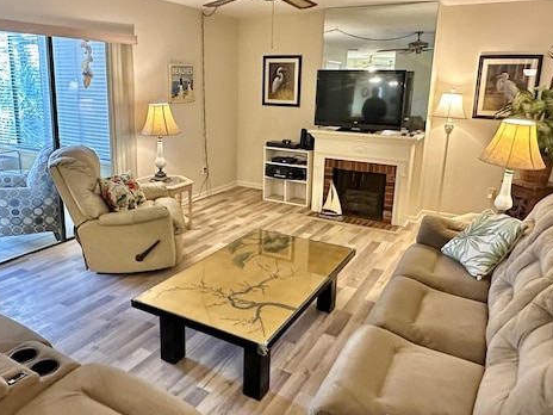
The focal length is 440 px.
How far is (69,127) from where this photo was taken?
13.5ft

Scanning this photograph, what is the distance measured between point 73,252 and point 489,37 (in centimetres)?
470

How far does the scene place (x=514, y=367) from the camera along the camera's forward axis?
1.64m

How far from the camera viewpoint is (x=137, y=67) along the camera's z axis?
4501 millimetres

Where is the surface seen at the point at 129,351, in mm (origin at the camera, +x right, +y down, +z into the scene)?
(-867, 841, 2597)

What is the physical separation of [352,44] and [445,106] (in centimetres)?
131

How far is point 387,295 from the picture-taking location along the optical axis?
7.53ft

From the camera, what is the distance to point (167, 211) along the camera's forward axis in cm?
352

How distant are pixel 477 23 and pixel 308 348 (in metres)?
3.90

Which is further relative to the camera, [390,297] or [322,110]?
[322,110]

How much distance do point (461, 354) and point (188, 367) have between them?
143cm

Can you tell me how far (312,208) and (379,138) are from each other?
1.21m

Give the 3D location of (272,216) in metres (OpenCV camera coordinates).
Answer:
(-0.05, 0.10, 5.21)

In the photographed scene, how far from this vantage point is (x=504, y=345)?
179 cm

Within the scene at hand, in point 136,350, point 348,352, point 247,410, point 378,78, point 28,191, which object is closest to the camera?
point 348,352

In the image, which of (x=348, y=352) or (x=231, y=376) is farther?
(x=231, y=376)

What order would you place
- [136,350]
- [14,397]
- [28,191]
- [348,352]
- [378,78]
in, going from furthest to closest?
[378,78]
[28,191]
[136,350]
[348,352]
[14,397]

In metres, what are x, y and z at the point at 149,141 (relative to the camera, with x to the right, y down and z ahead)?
(-1.42, -0.74, 4.81)

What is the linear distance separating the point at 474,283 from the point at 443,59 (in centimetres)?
318

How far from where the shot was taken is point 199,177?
575 cm

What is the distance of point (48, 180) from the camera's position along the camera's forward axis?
3.97m

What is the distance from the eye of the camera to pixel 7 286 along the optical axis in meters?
3.32
